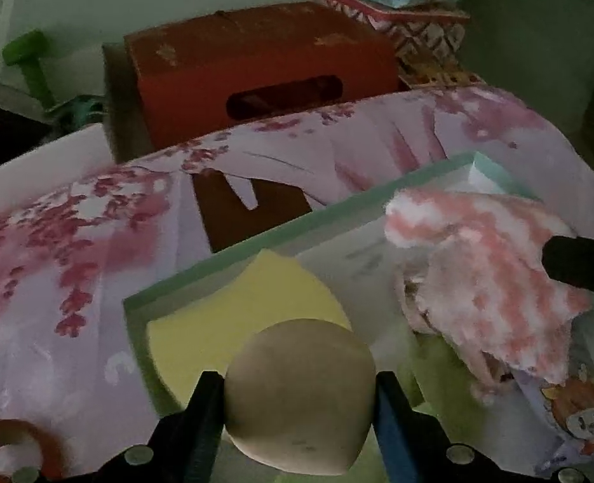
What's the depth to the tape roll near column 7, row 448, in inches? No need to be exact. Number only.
6
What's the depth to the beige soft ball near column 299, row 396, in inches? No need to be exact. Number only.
4
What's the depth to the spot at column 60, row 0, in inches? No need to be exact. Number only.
17
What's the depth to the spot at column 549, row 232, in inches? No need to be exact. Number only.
6
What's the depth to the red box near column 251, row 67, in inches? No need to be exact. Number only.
16
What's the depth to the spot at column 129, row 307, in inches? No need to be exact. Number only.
8
